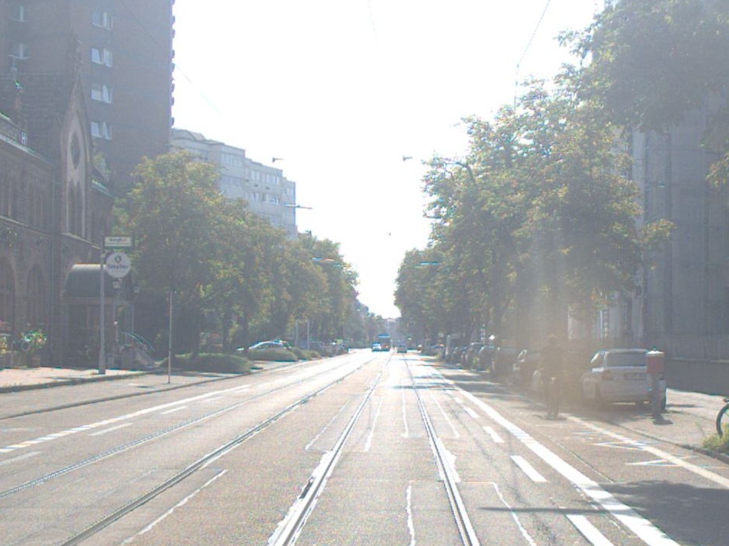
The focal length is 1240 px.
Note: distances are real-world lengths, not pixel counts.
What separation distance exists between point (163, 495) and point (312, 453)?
453cm

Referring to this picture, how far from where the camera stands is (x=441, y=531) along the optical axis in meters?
10.1

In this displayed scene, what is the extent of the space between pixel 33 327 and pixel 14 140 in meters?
7.23

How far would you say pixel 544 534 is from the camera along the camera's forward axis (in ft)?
33.0

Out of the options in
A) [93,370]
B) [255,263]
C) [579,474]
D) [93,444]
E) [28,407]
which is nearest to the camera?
[579,474]

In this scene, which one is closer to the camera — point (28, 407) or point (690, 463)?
point (690, 463)

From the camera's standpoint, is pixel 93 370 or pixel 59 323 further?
pixel 59 323

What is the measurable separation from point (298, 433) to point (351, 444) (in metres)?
2.34

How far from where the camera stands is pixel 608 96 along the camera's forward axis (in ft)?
56.8

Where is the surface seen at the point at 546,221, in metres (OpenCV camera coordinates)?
(5.36, -1.43, 36.28)

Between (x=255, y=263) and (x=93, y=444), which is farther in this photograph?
(x=255, y=263)

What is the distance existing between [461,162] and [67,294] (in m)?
18.9

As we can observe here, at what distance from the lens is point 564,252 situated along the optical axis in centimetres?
3798

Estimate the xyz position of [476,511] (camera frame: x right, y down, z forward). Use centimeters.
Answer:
(103, 209, 1130)

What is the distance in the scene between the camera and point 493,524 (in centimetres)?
1046

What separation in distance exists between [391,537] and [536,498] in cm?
294

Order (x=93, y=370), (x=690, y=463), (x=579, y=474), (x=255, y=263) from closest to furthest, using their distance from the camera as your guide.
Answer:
(x=579, y=474) < (x=690, y=463) < (x=93, y=370) < (x=255, y=263)

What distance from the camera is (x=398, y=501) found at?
11.9 meters

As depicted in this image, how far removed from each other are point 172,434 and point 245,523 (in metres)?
10.2

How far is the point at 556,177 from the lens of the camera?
37359mm

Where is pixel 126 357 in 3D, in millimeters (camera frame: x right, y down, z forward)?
(-10068, 3433, 53195)

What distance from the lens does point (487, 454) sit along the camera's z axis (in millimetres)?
16721

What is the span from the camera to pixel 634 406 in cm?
3135
